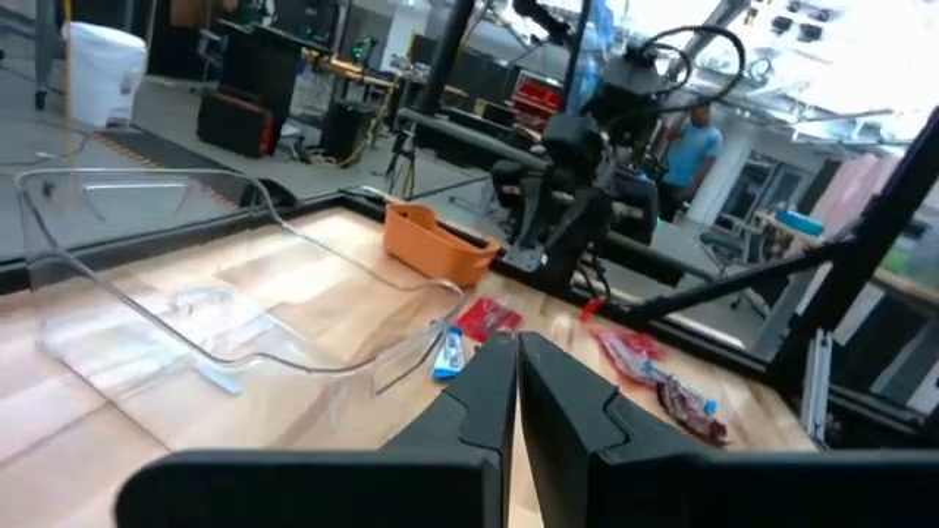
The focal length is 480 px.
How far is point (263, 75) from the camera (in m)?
3.964
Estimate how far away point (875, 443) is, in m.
0.676
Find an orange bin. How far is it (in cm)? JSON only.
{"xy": [435, 251], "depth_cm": 61.1}
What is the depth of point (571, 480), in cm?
6.8
